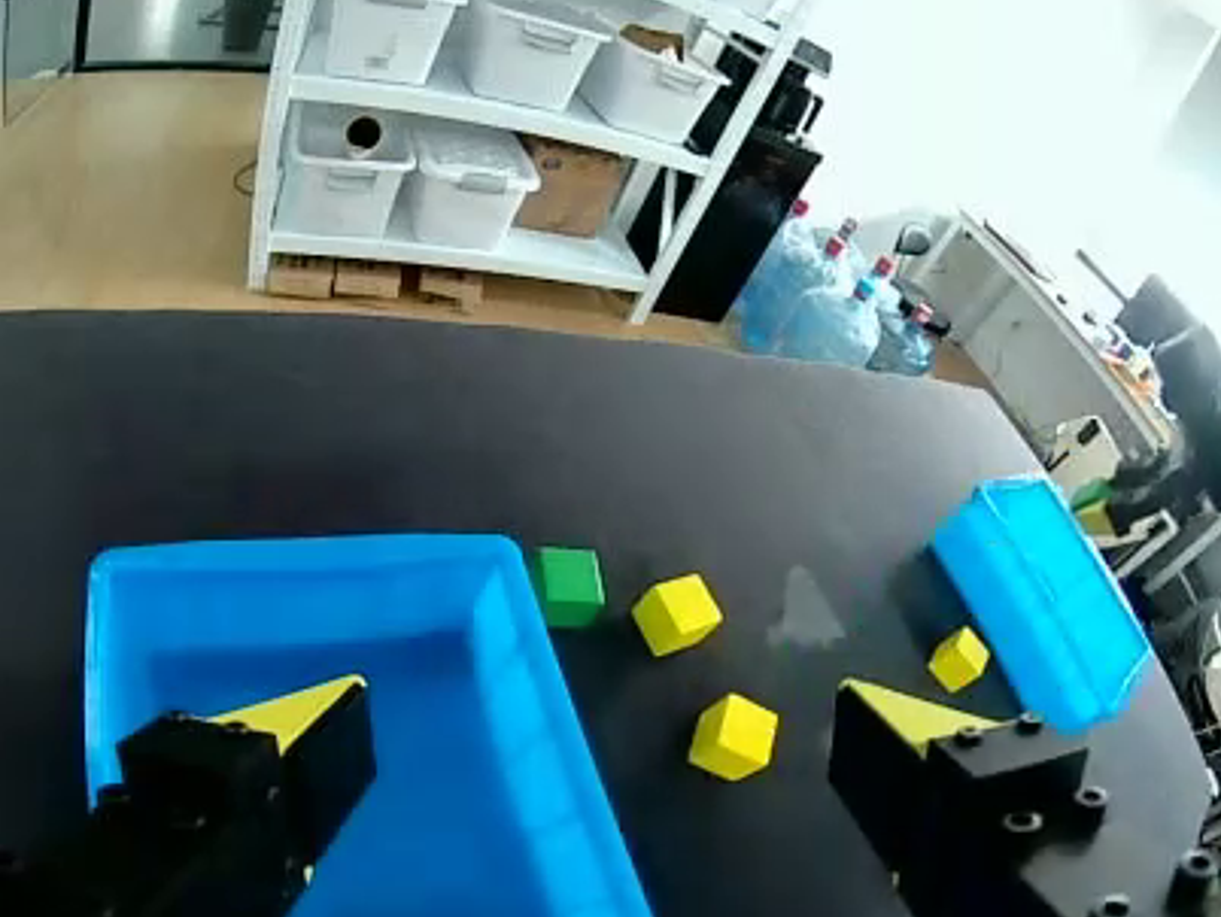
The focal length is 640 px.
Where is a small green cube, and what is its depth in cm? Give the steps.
Pixel: (566, 578)
Endpoints: (567, 548), (567, 627)
Size in pixels = 627 - 548 = 79 px
Actual size ≈ 4.0 cm
Depth = focal length × actual size / size in pixels = 640 × 4.0 / 79 = 32.4 cm
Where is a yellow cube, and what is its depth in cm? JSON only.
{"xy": [736, 730], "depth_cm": 28.3}
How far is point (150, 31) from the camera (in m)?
1.816
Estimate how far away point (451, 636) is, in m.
0.283
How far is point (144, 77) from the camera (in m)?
1.867
